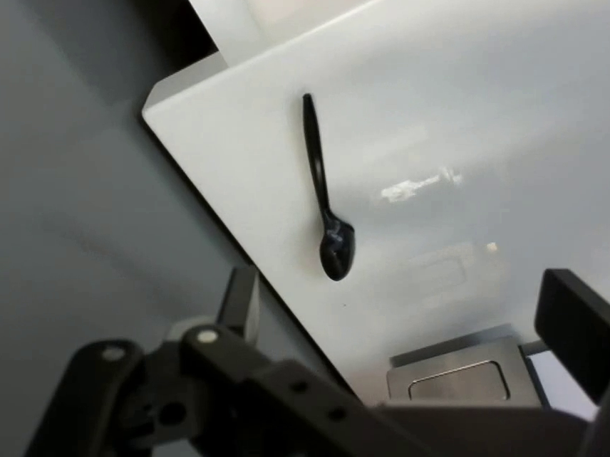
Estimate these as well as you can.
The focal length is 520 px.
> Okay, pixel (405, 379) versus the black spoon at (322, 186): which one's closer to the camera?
The black spoon at (322, 186)
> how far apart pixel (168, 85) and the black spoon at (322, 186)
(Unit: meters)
0.108 meters
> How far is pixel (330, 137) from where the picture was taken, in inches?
11.9 inches
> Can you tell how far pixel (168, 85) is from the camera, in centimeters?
30.2 centimeters
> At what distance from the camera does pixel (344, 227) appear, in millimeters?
342 millimeters
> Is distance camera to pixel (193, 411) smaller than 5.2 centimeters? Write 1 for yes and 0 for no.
0
